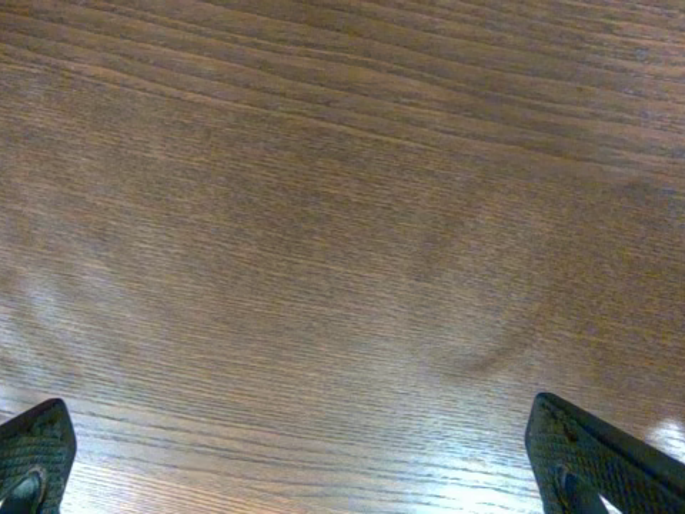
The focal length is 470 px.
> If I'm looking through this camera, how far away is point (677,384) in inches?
7.9 inches
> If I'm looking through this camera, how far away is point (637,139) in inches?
6.9 inches
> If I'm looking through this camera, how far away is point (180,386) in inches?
8.0 inches
